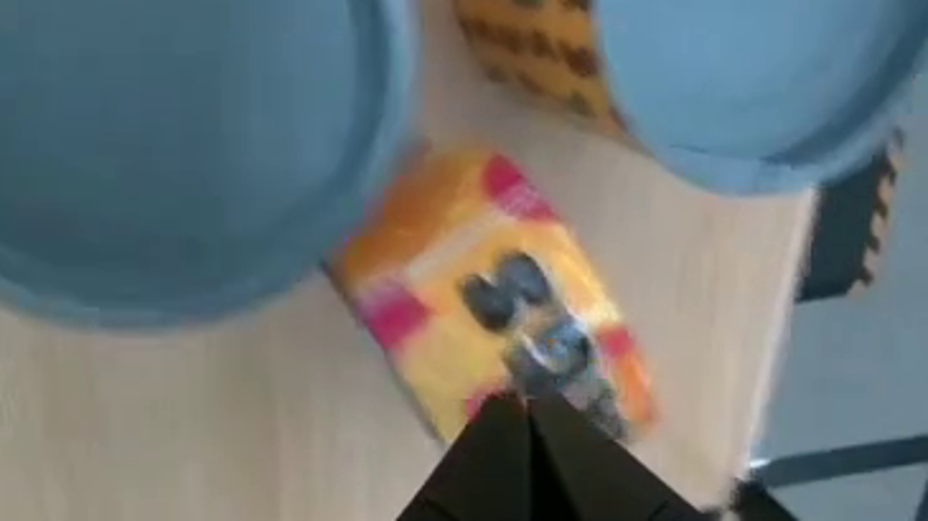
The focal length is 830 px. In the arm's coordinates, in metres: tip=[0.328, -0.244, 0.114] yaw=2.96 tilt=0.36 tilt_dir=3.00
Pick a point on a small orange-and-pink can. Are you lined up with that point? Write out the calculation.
Small orange-and-pink can: at (486, 326)
Where the gripper would land: (478, 391)
Gap right in the picture ≈ 0.002 m
Gap up in the picture ≈ 0.008 m
Picture right, in the arm's axes = (cos(yaw), sin(yaw)) = (cos(2.96), sin(2.96)) = (-0.984, 0.181)
Picture up, in the arm's axes = (-sin(yaw), cos(yaw)) = (-0.181, -0.984)
Move = gap right · picture right + gap up · picture up = 0.002 · (-0.984, 0.181) + 0.008 · (-0.181, -0.984) = (-0.003, -0.008) m
Target = tip + move = (0.328, -0.244) + (-0.003, -0.008) = (0.325, -0.252) m
Length of the move = √((-0.003)² + (-0.008)²) = 0.009 m
Lined up (within 0.02 m)? 0.009 < 0.02, so yes
